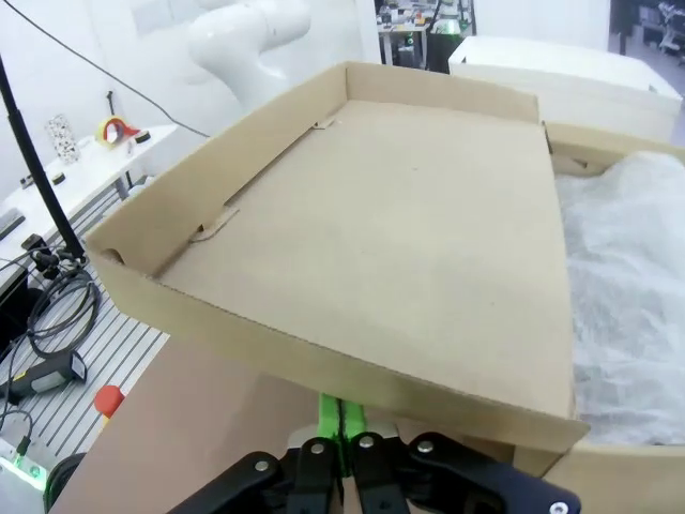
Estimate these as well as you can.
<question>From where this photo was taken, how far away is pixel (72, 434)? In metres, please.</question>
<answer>0.436 metres</answer>
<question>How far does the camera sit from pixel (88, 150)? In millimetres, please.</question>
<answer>1034 millimetres</answer>
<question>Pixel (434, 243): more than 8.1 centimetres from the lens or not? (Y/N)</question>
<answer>Y</answer>
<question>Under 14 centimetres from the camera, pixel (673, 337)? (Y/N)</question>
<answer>N</answer>
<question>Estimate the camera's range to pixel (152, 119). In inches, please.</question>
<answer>77.9 inches</answer>
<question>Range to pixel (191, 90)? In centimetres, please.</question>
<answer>200.8 centimetres</answer>
